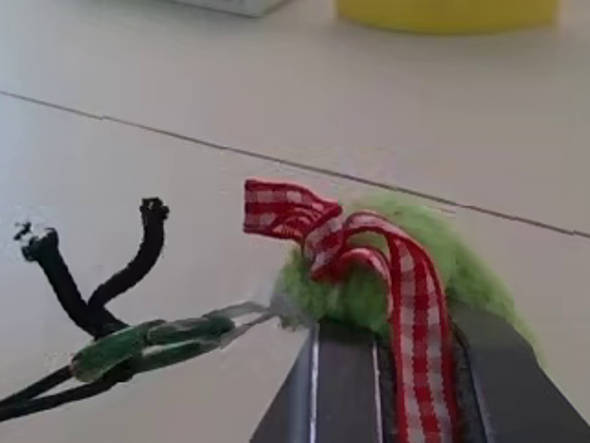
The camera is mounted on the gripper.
If I'm looking through this camera, how far away is the point at <572, 236>, in inches?
10.7in
What's the range from the camera to the little red-and-white checked ribbon at <419, 331>, in inches?
2.9in
For the log: distance between the point at <366, 236> and the little red-and-white checked ribbon at <419, 331>, in inches?
0.6in
What's the as-the-crow-flies distance from the point at <140, 11> to the point at <315, 331>, in inches?
19.8in
What depth would a depth sensor at the camera report for the point at <445, 313>, in inches?
3.0in
Looking from the camera, how much further away is the point at <140, 11> than the point at <546, 271>, in inches?
11.2in
What's the camera depth reading for the point at <153, 113>, in inches?
15.9in
Does the point at <315, 331> sit beyond the 6.5in mark from the camera? Reply YES or NO.
NO
